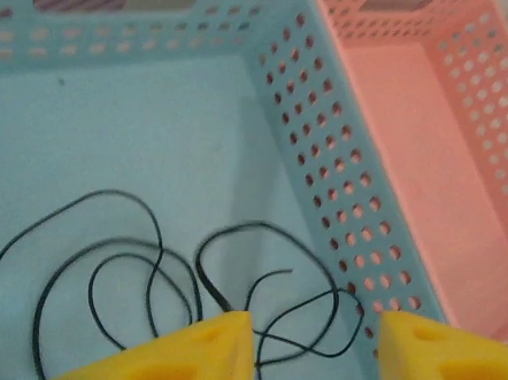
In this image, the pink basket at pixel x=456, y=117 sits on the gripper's right.
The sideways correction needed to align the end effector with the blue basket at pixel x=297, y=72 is 1 cm to the left.
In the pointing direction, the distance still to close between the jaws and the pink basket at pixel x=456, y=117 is 35 cm.
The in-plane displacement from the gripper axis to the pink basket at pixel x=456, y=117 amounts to 14 cm to the right and 8 cm down.
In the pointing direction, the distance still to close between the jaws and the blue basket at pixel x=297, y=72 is 22 cm.
